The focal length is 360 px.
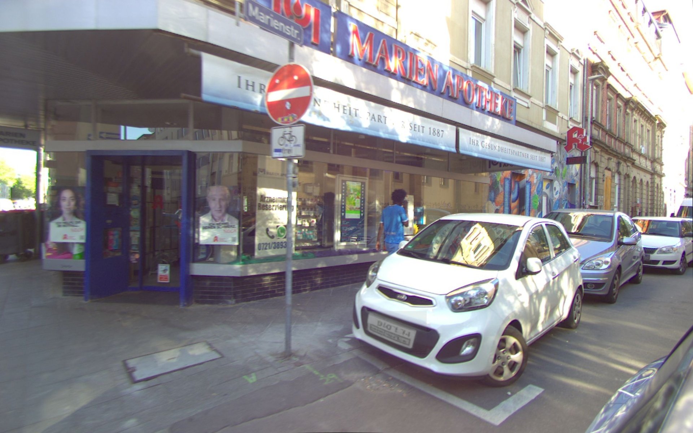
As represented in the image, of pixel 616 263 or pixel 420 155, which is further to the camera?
pixel 420 155

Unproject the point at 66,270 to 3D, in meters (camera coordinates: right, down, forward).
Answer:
(-4.22, 0.85, 5.48)

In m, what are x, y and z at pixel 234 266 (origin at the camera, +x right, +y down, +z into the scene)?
(-1.58, 0.76, 5.26)

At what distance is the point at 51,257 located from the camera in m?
5.68

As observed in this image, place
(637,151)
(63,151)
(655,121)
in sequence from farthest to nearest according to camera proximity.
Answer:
(655,121), (637,151), (63,151)

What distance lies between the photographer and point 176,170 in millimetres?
10023

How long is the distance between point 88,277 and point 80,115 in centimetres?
248

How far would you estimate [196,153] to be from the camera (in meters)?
5.43

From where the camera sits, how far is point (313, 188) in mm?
7071

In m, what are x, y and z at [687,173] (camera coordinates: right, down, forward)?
(34.39, -3.77, 35.68)

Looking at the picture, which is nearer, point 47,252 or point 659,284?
point 47,252

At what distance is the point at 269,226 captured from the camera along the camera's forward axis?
5876mm

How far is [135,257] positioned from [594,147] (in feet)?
61.0

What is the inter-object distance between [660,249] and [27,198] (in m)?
15.0

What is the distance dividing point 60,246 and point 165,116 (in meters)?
2.81

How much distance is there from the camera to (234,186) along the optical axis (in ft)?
17.4

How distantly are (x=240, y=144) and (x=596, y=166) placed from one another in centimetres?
1813

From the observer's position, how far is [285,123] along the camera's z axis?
3495 millimetres

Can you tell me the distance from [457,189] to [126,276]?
8594 millimetres

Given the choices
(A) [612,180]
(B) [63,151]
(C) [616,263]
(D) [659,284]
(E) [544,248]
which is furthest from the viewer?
(A) [612,180]

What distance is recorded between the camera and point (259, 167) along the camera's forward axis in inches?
229

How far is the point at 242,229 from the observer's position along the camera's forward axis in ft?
21.4

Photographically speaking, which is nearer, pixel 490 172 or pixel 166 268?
pixel 166 268
